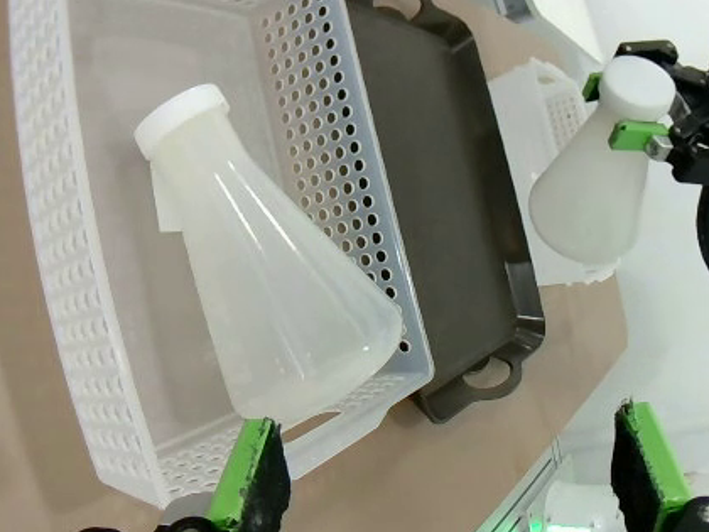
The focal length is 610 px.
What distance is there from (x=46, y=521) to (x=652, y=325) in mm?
1752

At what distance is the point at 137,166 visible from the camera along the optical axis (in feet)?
1.07

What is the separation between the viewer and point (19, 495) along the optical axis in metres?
0.23

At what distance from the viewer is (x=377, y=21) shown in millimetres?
557

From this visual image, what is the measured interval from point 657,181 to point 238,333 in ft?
5.31

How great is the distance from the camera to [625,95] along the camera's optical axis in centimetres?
36.2

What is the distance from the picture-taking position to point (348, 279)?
0.31 meters

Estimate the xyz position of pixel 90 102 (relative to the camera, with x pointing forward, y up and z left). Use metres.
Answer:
(0.305, 0.087, 0.146)

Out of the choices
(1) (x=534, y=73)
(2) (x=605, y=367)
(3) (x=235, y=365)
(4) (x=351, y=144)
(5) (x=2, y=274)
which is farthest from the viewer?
(2) (x=605, y=367)

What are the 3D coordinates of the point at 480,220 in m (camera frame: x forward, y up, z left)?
(0.645, 0.049, -0.135)

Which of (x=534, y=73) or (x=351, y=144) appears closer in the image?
(x=351, y=144)

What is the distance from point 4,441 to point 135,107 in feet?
0.64

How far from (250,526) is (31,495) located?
188 mm

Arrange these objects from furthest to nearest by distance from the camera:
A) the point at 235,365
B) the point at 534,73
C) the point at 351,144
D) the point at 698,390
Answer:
the point at 698,390 > the point at 534,73 > the point at 351,144 > the point at 235,365

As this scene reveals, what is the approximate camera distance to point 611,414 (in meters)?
1.77

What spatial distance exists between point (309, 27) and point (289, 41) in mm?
19

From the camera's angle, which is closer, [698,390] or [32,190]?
[32,190]

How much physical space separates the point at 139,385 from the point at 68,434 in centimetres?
4.9

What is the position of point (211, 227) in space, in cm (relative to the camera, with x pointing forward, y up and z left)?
(29.6, 1.9, 7.0)

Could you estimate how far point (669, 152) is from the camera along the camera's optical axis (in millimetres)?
371

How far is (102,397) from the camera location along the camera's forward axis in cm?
23.7

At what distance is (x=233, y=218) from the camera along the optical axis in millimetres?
294
